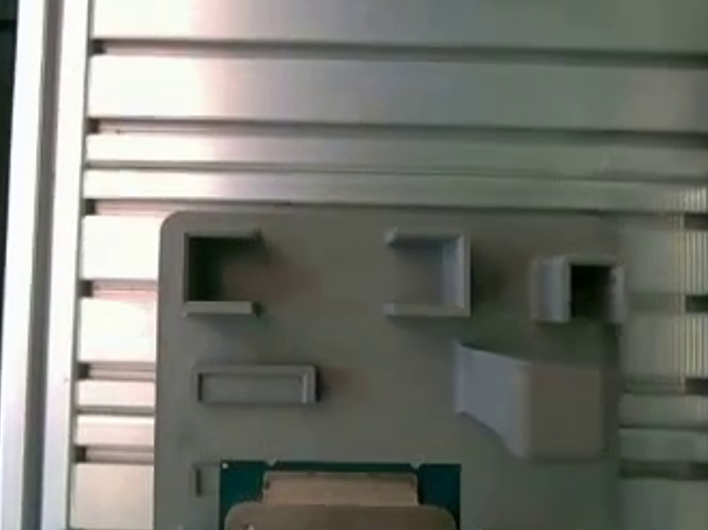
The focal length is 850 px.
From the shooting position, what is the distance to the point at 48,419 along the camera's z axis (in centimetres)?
40.0

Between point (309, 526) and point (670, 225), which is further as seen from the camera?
point (670, 225)

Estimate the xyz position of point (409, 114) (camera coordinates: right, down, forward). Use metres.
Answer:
(0.027, -0.074, 0.417)

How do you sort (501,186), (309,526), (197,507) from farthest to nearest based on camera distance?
(501,186), (197,507), (309,526)

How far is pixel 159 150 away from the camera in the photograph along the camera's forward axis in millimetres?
409

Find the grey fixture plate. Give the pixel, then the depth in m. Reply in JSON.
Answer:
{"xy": [334, 300], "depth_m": 0.404}

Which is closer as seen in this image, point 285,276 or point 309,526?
point 309,526

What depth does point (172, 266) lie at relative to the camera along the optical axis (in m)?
0.40

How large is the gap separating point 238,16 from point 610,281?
0.708 ft

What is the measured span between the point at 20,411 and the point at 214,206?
13.6 cm

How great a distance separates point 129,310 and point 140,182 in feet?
0.21

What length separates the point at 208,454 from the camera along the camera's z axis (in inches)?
15.55

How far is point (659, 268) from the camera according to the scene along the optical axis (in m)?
0.42

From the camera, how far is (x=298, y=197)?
1.350 ft

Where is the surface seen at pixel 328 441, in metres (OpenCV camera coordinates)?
(-0.013, 0.082, 0.401)

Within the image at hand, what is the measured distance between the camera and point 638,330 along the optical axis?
0.42 metres

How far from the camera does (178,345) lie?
39.8 centimetres

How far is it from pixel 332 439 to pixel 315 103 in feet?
0.53
